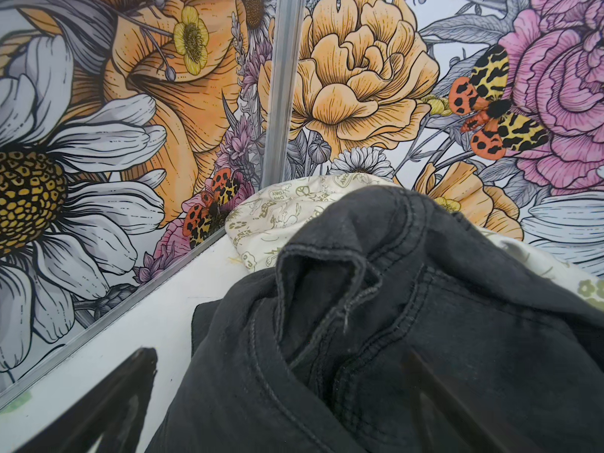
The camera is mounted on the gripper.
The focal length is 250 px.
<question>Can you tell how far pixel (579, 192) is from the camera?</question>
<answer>0.418 meters</answer>
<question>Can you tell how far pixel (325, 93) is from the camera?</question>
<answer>0.499 meters</answer>
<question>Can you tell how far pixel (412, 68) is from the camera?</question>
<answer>0.430 meters</answer>
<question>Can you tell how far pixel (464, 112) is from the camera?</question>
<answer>0.429 meters</answer>
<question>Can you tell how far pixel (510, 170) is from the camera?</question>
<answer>0.439 meters</answer>
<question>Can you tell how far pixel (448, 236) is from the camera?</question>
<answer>0.134 meters</answer>
